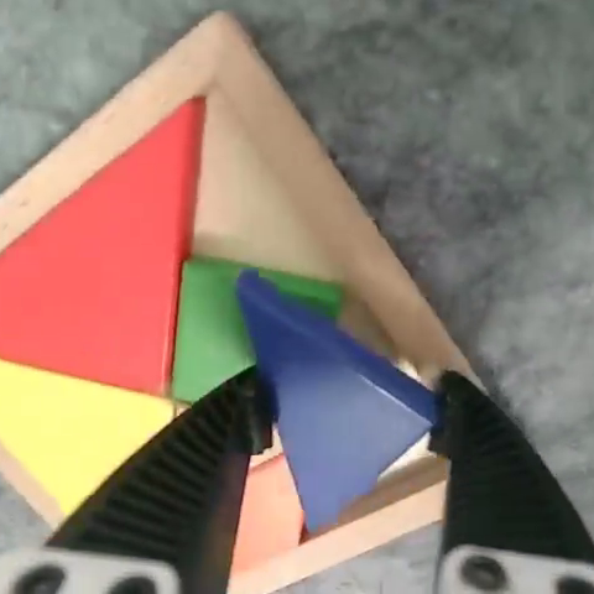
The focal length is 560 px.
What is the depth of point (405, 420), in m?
0.11
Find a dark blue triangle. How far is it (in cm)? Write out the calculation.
Location: (337, 395)
Endpoints: (266, 405), (392, 364)
Apparent size = sqrt((392 - 266)^2 + (405 - 364)^2) = 133 px
Actual size ≈ 2.9 cm
Distance = focal length * actual size / apparent size = 560 * 2.9 / 133 = 12.2 cm
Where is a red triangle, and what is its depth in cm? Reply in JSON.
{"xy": [83, 285], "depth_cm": 13.7}
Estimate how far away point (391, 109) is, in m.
0.12
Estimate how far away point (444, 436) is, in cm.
10.8
